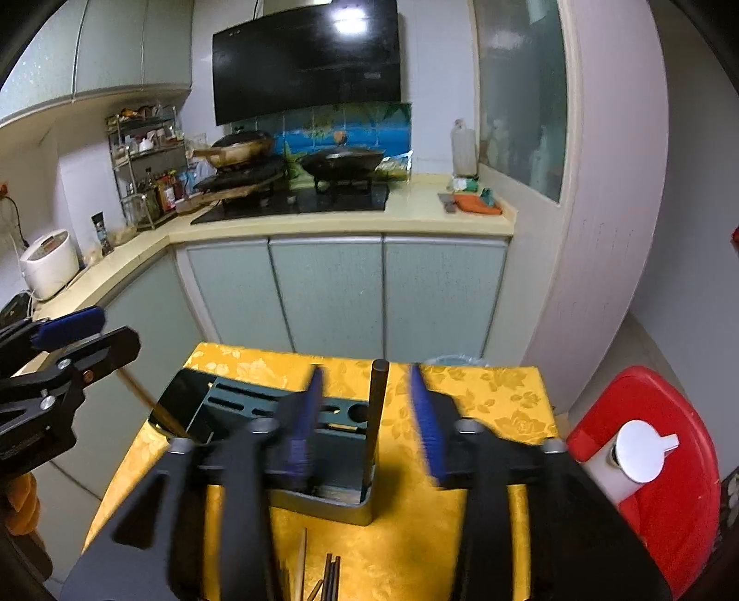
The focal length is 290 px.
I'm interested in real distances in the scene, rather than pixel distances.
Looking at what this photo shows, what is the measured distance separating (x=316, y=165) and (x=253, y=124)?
0.62m

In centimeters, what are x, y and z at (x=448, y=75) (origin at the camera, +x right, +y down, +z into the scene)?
(35.4, -99.7, 91.1)

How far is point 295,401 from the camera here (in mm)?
95

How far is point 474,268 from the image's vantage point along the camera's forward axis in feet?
2.74

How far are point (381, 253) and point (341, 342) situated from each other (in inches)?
15.54

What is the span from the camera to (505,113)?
2.316 feet

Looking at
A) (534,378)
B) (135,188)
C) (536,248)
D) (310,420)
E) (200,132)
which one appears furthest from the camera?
(200,132)

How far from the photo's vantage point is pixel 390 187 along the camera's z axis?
1142mm

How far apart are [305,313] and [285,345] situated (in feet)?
0.66

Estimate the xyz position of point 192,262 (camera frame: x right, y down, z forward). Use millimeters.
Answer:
(-660, -154, 926)

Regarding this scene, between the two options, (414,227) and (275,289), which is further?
(275,289)

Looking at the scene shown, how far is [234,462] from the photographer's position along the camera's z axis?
62 millimetres

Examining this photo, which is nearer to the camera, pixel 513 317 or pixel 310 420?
pixel 310 420

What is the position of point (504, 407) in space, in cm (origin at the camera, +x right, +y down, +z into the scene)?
(20.8, 15.9, 37.7)

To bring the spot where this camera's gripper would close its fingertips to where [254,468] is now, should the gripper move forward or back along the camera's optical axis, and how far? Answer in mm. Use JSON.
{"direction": "back", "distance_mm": 68}

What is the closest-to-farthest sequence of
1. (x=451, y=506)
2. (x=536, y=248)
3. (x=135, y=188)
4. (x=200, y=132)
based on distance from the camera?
(x=451, y=506), (x=536, y=248), (x=135, y=188), (x=200, y=132)

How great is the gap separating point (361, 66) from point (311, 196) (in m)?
0.59

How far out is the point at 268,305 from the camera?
1.00 meters

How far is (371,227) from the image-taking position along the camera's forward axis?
797 mm

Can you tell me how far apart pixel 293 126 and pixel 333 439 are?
4.391 feet

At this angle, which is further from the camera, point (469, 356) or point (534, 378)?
point (469, 356)

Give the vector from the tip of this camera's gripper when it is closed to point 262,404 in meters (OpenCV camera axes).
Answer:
(-0.089, 0.048, 0.087)

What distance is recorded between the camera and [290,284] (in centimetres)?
93.8

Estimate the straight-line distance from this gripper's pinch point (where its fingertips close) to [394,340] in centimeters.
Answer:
91.8

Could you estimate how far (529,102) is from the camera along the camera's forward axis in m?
0.52

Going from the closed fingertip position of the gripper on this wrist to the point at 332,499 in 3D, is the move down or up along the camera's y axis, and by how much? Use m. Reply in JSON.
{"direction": "down", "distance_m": 0.195}

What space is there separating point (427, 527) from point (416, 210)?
2.677ft
